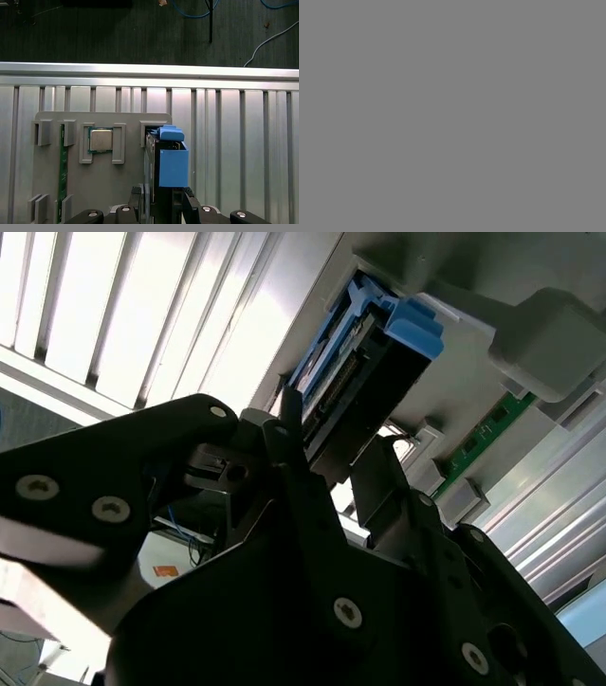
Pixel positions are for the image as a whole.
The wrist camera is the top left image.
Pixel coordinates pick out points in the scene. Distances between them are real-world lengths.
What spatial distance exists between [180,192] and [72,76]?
24.5 cm

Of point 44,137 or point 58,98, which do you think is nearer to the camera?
point 44,137

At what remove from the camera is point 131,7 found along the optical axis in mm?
1144

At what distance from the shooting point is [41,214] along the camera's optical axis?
253mm

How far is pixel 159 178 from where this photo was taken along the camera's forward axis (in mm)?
127

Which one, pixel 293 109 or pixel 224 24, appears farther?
pixel 224 24

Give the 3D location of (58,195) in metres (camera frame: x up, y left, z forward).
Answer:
(-0.111, 0.124, 0.248)

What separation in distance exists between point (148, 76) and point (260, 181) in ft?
0.806

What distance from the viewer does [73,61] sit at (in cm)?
110.8

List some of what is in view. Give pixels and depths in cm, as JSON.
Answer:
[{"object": "green memory stick", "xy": [62, 168], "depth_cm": 25.5}, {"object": "processor", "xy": [100, 140], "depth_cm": 26.7}]

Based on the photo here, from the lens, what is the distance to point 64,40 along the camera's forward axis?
1113mm

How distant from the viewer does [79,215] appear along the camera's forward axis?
0.319 ft

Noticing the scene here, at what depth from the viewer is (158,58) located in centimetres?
113.1

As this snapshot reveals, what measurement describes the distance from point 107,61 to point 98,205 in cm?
97.6

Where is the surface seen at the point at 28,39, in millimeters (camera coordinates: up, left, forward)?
(453, 733, 1106)

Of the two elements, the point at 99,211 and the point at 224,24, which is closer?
the point at 99,211

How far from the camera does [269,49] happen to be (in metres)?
1.169

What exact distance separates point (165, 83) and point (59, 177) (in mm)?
205
